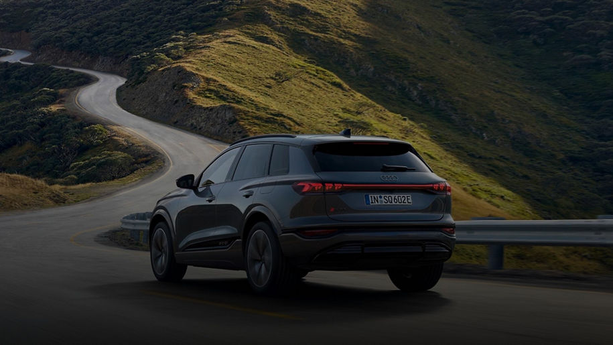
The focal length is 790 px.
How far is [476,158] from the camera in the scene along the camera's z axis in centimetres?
5359

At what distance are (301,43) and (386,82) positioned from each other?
11.3 m

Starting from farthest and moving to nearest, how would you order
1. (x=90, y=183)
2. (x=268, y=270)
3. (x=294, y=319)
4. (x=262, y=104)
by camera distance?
(x=262, y=104)
(x=90, y=183)
(x=268, y=270)
(x=294, y=319)

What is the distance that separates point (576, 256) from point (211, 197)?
10.1 m

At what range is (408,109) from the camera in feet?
217

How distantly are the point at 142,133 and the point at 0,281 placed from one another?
4635 cm

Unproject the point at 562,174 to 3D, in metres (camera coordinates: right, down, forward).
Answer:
(16.74, 0.13, 51.53)

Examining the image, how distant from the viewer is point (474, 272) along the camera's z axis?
37.1 feet

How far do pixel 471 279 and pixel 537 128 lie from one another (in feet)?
178

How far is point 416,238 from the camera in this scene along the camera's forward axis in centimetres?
788

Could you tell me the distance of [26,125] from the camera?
61594 millimetres

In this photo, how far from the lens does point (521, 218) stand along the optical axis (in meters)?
37.2

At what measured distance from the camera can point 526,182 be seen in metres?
50.3

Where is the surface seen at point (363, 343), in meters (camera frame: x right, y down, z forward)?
(0.41, 1.22, 5.63)

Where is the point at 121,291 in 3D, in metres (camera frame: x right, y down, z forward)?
(-2.15, 1.38, 9.15)

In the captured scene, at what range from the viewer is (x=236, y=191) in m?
8.88

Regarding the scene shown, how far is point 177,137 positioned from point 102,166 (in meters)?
8.54

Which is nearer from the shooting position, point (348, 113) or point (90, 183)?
point (90, 183)

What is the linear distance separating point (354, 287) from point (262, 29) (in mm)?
72089

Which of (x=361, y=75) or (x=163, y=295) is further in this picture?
(x=361, y=75)

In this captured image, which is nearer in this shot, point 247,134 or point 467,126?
point 247,134

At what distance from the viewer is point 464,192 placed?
39.3m

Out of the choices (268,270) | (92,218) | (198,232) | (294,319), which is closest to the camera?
(294,319)
